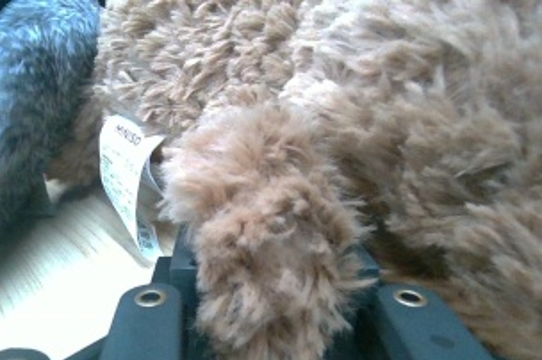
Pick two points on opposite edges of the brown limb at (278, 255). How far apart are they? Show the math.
True size ≈ 3.3 cm
Edge pixels: (197, 279), (360, 232)
Size in pixels = sqrt((360 - 197)^2 + (279 - 232)^2) = 170 px
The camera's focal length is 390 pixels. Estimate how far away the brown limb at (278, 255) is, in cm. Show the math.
Depth = focal length * true size / size in pixels = 390 * 3.3 / 170 = 7.6 cm
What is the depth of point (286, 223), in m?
0.07
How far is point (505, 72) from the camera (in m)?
0.07
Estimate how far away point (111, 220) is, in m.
0.24
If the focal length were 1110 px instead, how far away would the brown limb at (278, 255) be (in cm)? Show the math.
Depth = focal length * true size / size in pixels = 1110 * 3.3 / 170 = 21.5 cm
